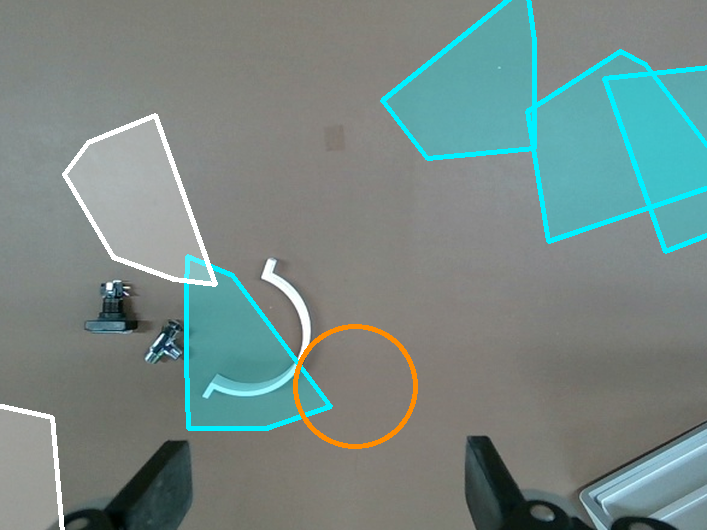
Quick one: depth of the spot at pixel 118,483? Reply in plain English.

The camera is 0.615 meters from the spot at pixel 118,483.

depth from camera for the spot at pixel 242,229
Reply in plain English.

About 0.578 meters.

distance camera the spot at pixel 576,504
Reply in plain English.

Maybe 0.615 meters.

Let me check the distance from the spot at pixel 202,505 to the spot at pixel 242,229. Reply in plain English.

Just about 0.373 meters.

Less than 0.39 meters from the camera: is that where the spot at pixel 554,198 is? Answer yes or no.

no

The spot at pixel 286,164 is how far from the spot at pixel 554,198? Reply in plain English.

I get 0.332 meters.

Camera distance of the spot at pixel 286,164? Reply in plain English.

That's 0.569 meters.

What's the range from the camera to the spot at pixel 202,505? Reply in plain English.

0.617 meters, roughly.

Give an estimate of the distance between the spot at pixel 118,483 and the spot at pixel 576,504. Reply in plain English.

Close to 0.613 meters.

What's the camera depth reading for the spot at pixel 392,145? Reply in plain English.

Close to 0.566 meters.

